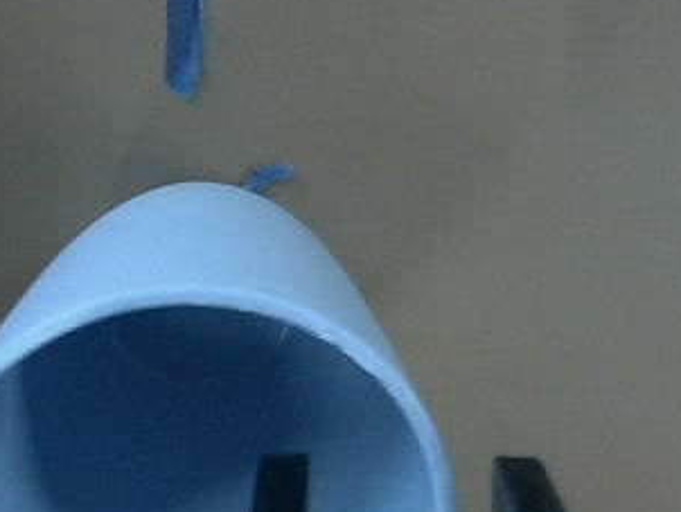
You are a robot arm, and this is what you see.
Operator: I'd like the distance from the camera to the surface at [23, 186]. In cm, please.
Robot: I'd say 24.0 centimeters.
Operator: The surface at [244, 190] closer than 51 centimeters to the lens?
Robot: Yes.
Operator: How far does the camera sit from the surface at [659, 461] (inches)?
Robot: Close to 11.4 inches.
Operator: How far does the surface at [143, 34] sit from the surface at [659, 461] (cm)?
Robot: Looks like 17.6 centimeters.
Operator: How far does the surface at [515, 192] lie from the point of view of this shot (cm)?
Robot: That's 25.9 centimeters.
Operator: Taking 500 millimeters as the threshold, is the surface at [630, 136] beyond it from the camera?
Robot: No.
